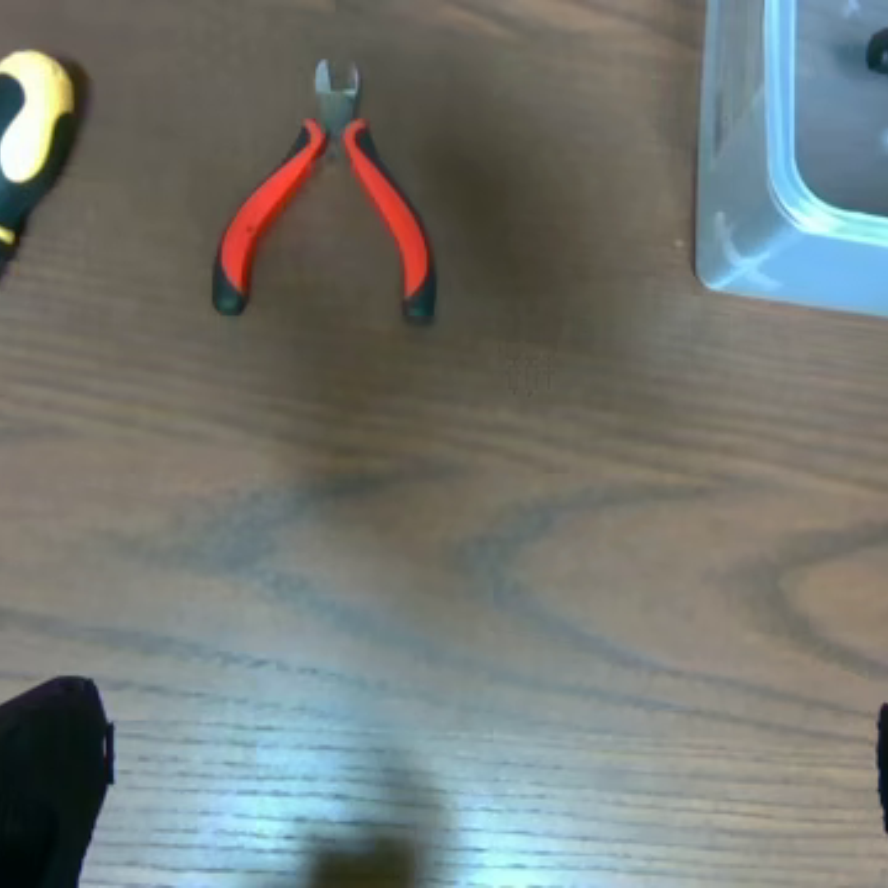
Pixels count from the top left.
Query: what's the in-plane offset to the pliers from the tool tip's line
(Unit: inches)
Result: The move is 2.5 inches to the left and 1.9 inches up.
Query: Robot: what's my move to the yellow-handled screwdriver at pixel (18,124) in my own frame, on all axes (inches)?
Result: Move the gripper 6.5 inches to the left, 2.0 inches up and 8.7 inches forward.
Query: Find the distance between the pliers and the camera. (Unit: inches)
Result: 12.3 inches, roughly.
